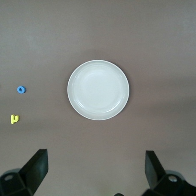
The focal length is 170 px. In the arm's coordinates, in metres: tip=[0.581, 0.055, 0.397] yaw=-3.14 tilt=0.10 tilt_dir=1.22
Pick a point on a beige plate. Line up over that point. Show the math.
Beige plate: at (98, 90)
Where the gripper would land: (108, 87)
Gap right in the picture ≈ -0.034 m
Gap up in the picture ≈ -0.009 m
Picture right, in the arm's axes = (cos(yaw), sin(yaw)) = (cos(-3.14), sin(-3.14)) = (-1.000, -0.002)
Picture up, in the arm's axes = (-sin(yaw), cos(yaw)) = (0.002, -1.000)
Move = gap right * picture right + gap up * picture up = -0.034 * (-1.000, -0.002) + (-0.009) * (0.002, -1.000) = (0.034, 0.009) m
New position = tip + move = (0.581, 0.055) + (0.034, 0.009) = (0.615, 0.064) m
Distance to move = sqrt(0.034^2 + 0.009^2) = 0.035 m
Lined up before moving (within 0.02 m)? 0.035 >= 0.02, so no
